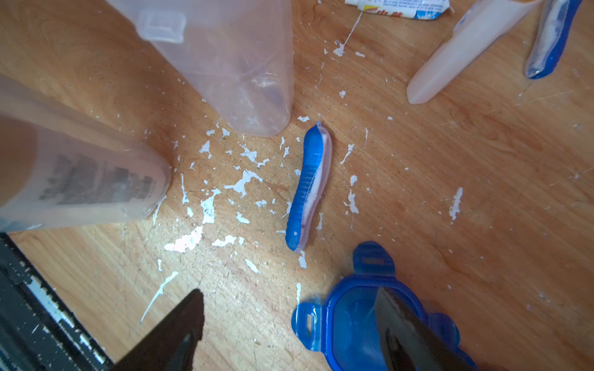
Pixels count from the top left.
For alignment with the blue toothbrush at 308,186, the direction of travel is right.
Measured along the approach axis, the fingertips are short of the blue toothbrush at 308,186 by 0.095 m.
